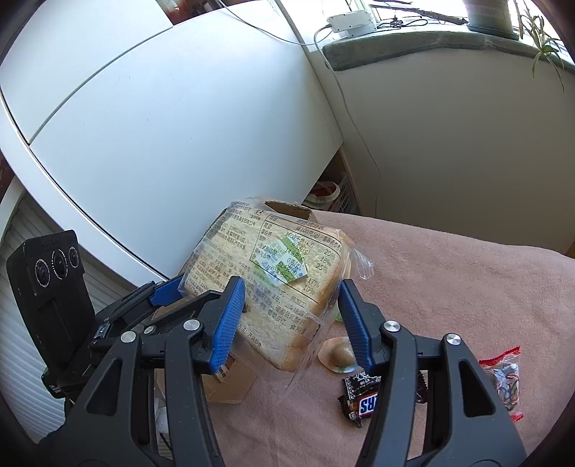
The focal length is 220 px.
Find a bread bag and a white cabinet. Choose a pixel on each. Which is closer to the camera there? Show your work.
Bread bag: at (273, 284), depth ≈ 10.4 cm
White cabinet: at (144, 143), depth ≈ 27.1 cm
Compare the depths: 10.4 < 27.1
Closer: bread bag
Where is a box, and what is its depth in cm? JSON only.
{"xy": [288, 208], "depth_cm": 28.9}
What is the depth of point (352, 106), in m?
0.540
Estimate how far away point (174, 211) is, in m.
0.336
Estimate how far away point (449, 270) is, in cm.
19.5
